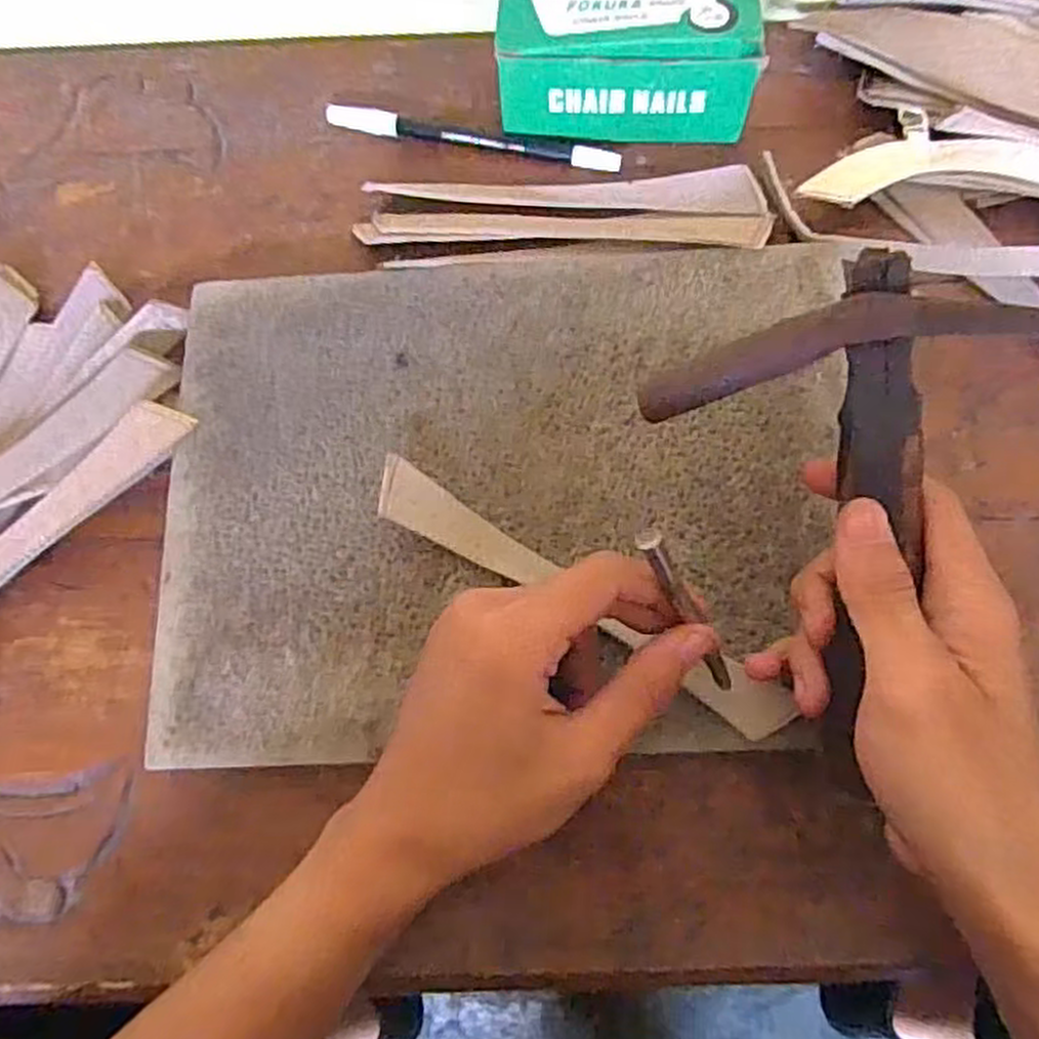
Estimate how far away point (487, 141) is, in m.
0.40
